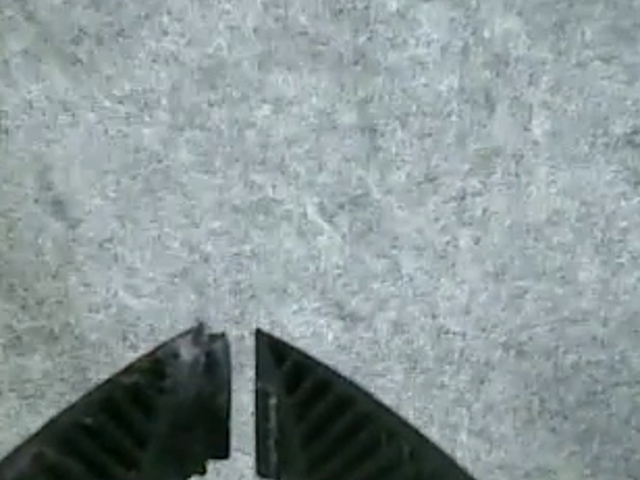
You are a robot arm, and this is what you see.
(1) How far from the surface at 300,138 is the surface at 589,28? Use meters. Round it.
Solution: 0.06 metres
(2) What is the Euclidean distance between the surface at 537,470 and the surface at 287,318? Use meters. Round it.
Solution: 0.08 metres
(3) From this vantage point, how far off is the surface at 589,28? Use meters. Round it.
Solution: 0.20 metres
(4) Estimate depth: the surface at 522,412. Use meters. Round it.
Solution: 0.24 metres
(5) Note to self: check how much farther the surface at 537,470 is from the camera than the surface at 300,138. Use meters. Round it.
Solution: 0.04 metres
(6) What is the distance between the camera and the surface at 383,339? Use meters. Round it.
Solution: 0.23 metres
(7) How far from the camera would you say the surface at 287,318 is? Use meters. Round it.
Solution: 0.23 metres
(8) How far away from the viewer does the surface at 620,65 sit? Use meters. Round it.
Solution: 0.20 metres
